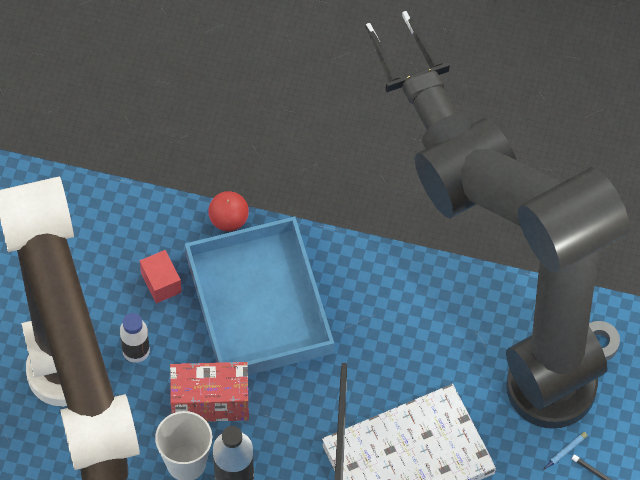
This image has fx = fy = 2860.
The camera is separated from the bottle at (233, 456) by 4.23m.
The camera is separated from the block at (160, 276) by 4.47m.
Between the point at (410, 56) and the point at (571, 280), the one more in the foreground is the point at (571, 280).
From the viewpoint of this photo, the point at (3, 346) is 4.47m away.
The photo places the box at (211, 390) at a depth of 4.35m.
Depth-wise, of the point at (237, 342) and the point at (19, 188), the nearer is the point at (19, 188).
The point at (401, 423) appears at a camera distance of 4.39m.
Seen from the camera, the point at (535, 333) lies at a depth of 4.24m.
